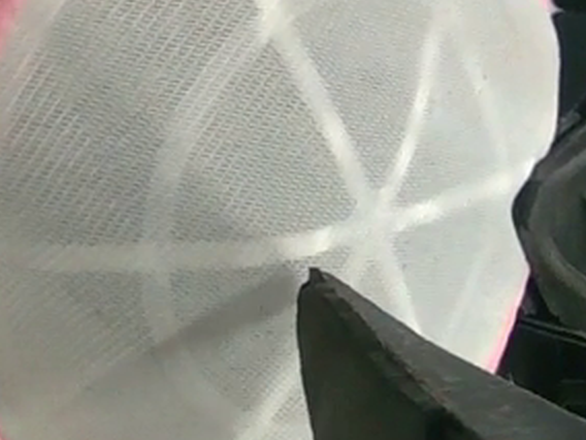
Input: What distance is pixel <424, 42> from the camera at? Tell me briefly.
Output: The depth is 16.8cm.
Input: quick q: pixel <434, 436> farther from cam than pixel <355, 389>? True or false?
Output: false
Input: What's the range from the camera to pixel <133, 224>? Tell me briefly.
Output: 14.0cm, roughly.
